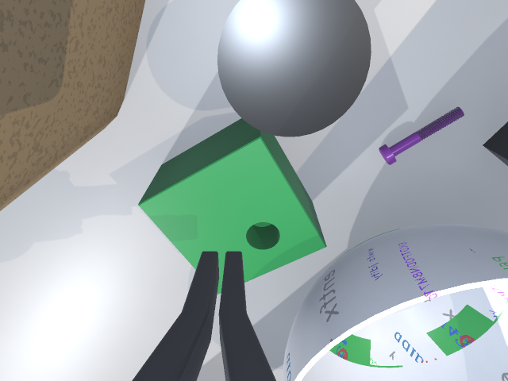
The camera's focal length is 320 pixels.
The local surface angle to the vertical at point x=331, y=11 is 90°.
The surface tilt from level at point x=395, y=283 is 88°.
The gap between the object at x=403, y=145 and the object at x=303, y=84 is 5.0 centimetres.
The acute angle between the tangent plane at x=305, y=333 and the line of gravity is 7°.
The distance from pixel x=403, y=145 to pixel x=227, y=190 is 9.9 centimetres.
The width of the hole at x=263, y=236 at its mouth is 1.6 centimetres.
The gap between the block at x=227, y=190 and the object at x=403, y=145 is 4.6 centimetres.
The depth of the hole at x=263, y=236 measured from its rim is 1.9 centimetres.
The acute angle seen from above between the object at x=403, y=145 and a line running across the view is 36°.
